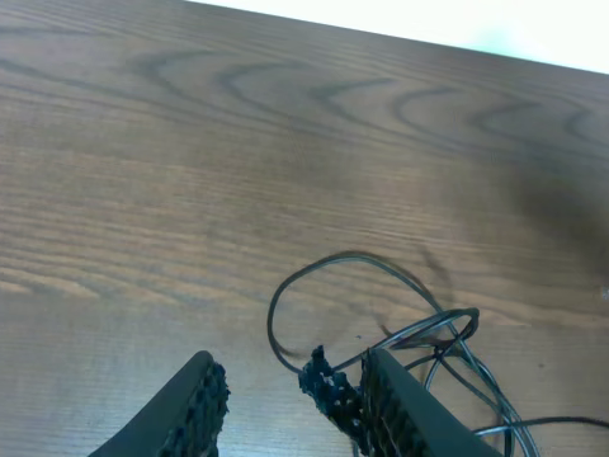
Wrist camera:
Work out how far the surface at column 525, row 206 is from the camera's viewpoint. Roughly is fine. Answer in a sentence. Seen from the camera, the surface at column 525, row 206 lies at a depth of 50cm.
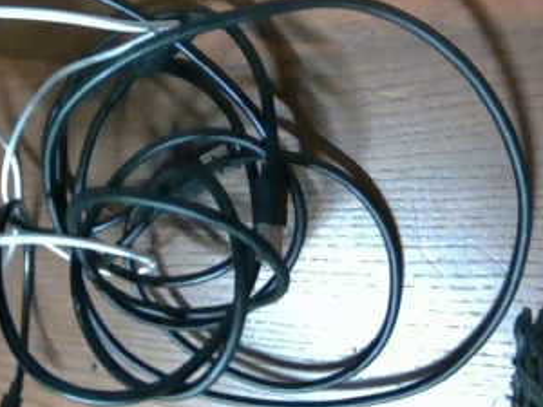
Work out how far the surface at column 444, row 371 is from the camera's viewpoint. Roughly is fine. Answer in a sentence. Seen from the camera, the surface at column 444, row 371 lies at a depth of 24cm.
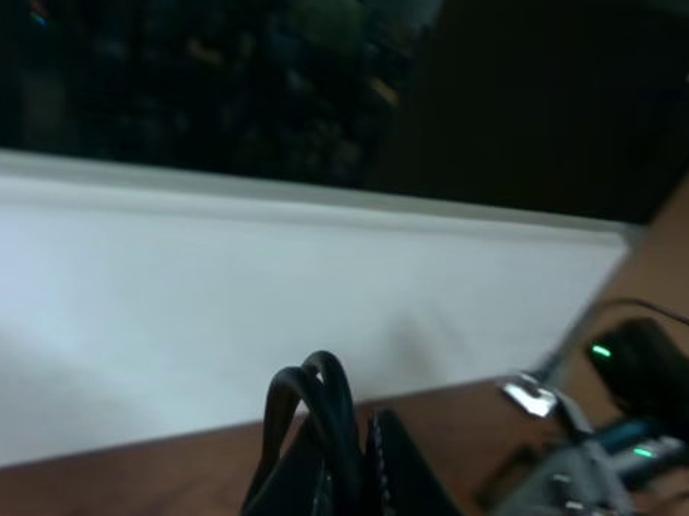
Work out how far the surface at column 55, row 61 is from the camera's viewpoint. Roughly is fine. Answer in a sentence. Seen from the camera, the surface at column 55, row 61 lies at a depth of 57cm.
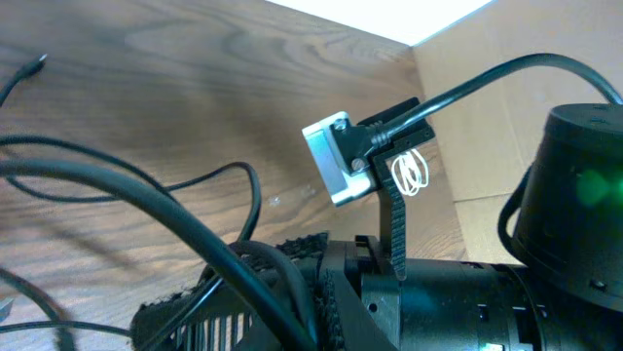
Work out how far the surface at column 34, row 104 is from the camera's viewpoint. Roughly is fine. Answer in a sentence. Seen from the camera, the surface at column 34, row 104 lies at a depth of 27cm.
